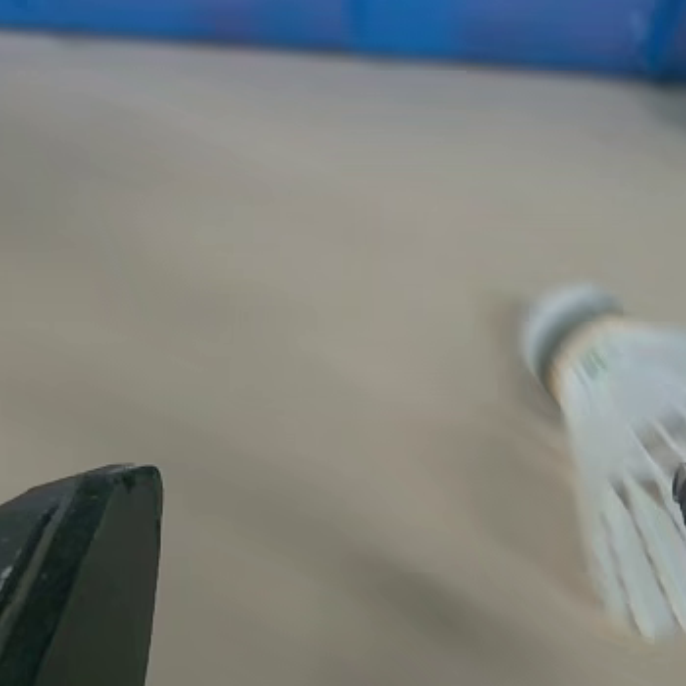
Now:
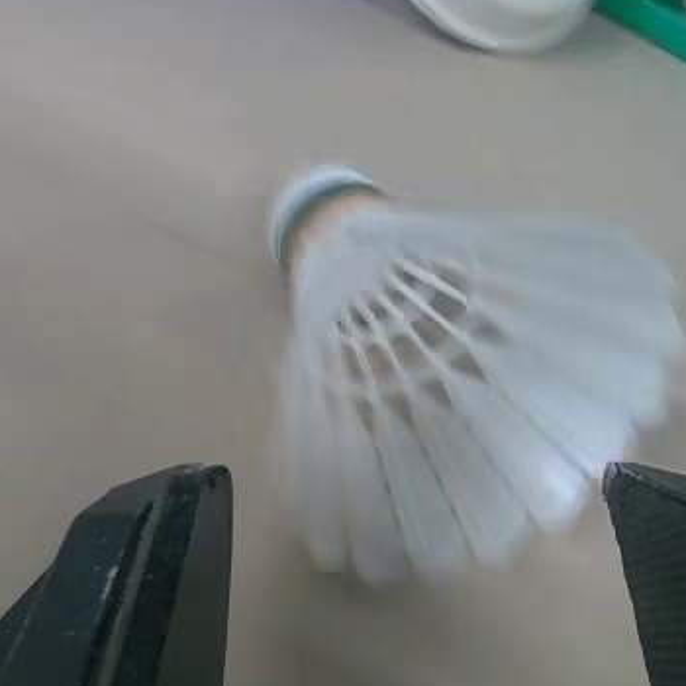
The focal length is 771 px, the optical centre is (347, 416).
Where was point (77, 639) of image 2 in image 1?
on the gripper
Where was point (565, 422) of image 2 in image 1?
out of view
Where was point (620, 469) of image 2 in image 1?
on the gripper
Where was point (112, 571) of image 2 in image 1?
on the gripper
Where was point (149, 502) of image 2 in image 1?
on the gripper
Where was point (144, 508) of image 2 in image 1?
on the gripper
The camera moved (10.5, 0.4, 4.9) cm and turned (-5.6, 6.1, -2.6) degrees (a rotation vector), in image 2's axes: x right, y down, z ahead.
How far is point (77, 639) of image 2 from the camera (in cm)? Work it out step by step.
Same point in image 1: it moves with the camera, so can't triangulate
Depth ≈ 6.1 cm
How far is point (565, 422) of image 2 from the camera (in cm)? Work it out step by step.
Same point in image 1: out of view, so can't triangulate
Depth ≈ 14.5 cm
